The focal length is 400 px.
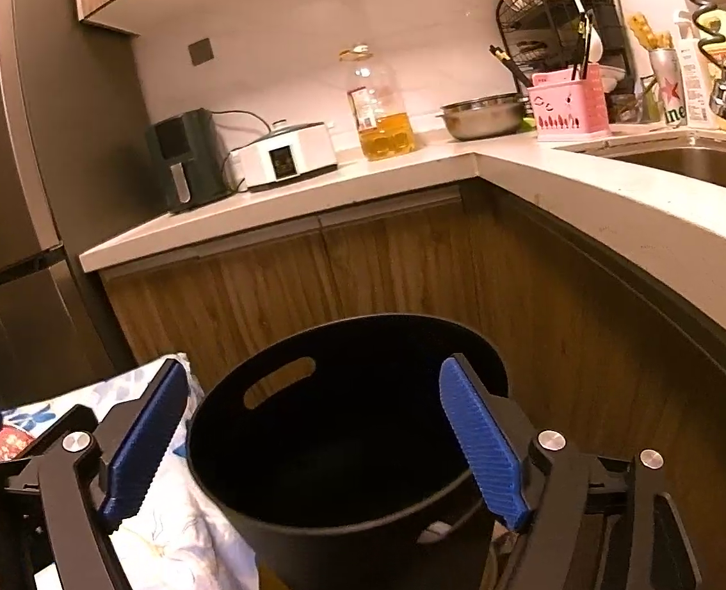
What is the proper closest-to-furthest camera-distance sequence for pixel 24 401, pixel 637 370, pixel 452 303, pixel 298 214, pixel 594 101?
pixel 637 370, pixel 594 101, pixel 298 214, pixel 452 303, pixel 24 401

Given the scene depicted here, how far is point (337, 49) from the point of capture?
1.089m

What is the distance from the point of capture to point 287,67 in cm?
111.4

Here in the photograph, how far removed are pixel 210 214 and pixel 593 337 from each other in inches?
28.78

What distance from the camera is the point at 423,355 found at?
33.5 cm

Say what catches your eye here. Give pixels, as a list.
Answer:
- sink (703, 163)

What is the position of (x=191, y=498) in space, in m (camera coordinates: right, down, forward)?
(-0.143, 0.182, 0.284)

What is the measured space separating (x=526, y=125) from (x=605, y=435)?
0.927m

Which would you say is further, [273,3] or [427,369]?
[273,3]

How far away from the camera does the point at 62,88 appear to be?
28.45 inches

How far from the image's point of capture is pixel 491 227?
0.738 metres

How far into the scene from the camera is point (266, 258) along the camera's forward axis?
804 millimetres

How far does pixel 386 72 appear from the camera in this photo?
3.102 ft

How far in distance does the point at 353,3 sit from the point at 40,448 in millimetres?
1376

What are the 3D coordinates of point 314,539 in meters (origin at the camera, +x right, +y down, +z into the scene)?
(-0.018, 0.114, 0.154)

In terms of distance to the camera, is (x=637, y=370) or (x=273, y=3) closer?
(x=637, y=370)

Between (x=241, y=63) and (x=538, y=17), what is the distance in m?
0.995

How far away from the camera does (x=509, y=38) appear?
40.25 inches
